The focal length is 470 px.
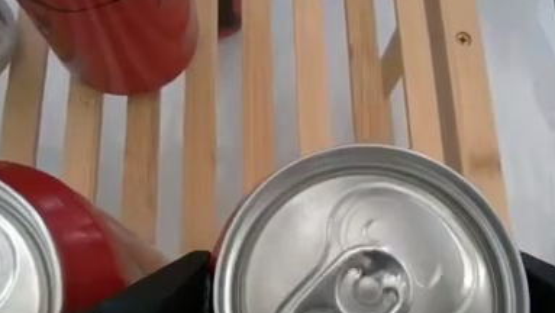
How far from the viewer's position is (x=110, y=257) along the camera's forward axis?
0.096 meters

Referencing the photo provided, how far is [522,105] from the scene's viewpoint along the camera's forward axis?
1.449 feet

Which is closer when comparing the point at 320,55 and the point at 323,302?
the point at 323,302

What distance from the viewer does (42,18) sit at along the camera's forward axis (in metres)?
0.170

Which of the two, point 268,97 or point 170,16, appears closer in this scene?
point 170,16

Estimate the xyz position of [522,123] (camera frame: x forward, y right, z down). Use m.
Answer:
(0.434, 0.230, -0.031)

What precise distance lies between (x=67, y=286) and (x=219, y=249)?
2.7 centimetres

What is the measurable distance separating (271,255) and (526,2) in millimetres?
504

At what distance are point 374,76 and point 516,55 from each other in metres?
0.289

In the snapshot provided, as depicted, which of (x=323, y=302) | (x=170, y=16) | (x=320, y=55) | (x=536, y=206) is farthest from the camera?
(x=536, y=206)

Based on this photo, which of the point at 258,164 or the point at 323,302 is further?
the point at 258,164

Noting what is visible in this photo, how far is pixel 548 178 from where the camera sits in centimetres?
41.3

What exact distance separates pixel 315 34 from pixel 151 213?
0.401 ft

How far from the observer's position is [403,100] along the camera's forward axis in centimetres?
24.8

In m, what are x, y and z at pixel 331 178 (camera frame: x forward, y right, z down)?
(0.092, 0.011, 0.004)

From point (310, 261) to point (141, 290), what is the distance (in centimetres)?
3.1

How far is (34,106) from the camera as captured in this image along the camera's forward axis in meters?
0.221

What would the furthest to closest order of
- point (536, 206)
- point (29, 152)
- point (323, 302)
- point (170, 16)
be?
point (536, 206), point (29, 152), point (170, 16), point (323, 302)

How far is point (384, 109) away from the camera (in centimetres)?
23.9

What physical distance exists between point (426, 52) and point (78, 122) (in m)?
0.179

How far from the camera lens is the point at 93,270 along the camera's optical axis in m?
0.090

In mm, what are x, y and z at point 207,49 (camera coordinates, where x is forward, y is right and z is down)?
(242, -35, -53)

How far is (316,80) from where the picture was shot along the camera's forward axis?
239 millimetres
